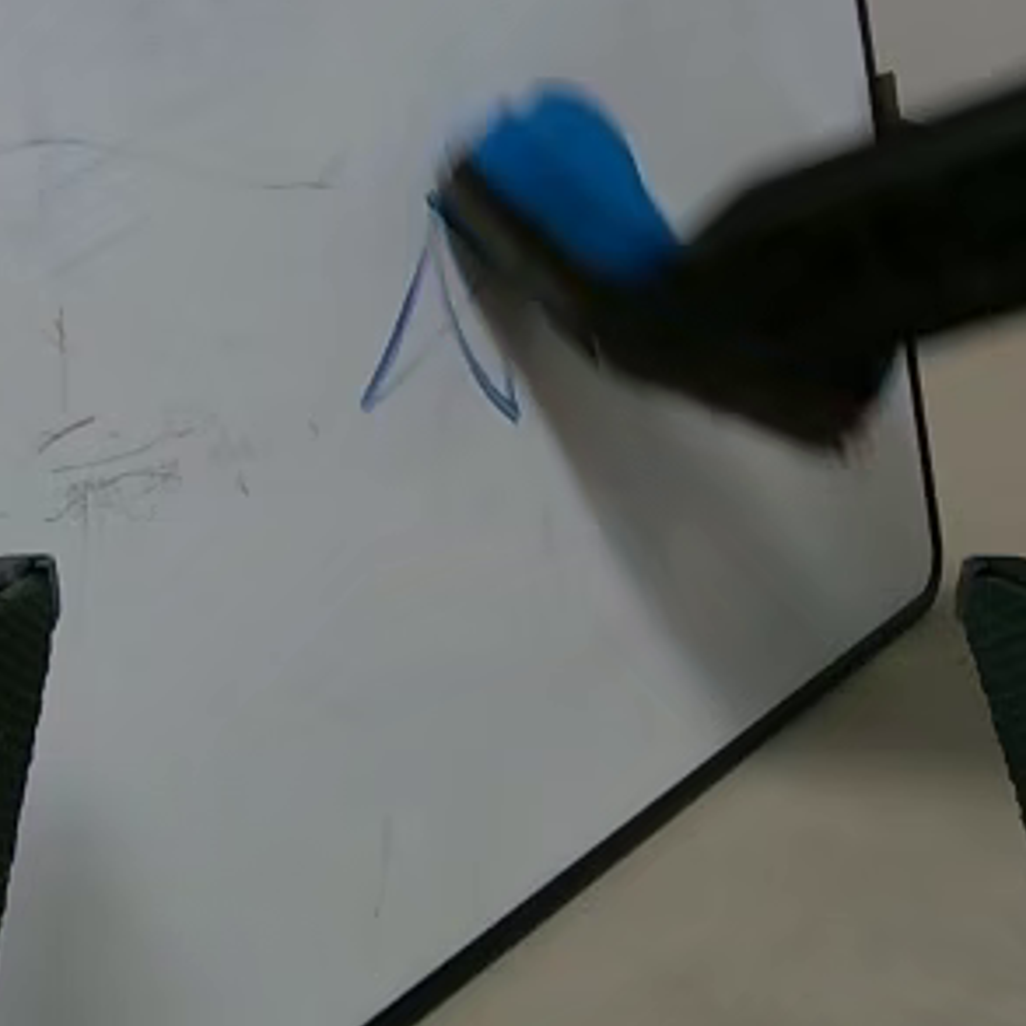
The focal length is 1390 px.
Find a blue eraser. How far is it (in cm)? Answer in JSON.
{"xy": [551, 155], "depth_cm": 19.1}
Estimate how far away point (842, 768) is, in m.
0.246
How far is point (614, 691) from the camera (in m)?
0.223
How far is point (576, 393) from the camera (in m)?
0.219
